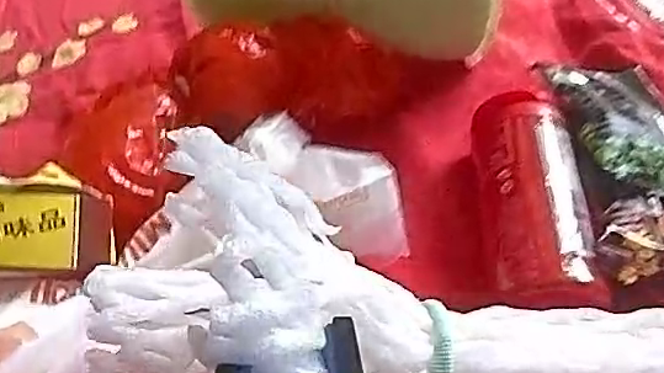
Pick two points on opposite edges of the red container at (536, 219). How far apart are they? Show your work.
Actual size ≈ 3.3 cm
Edges: (481, 217), (583, 192)
Apparent size = √((583 − 481)² + (217 − 192)²) = 105 px
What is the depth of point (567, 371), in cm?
12.2
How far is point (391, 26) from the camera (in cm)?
28.8
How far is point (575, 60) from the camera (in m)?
0.309
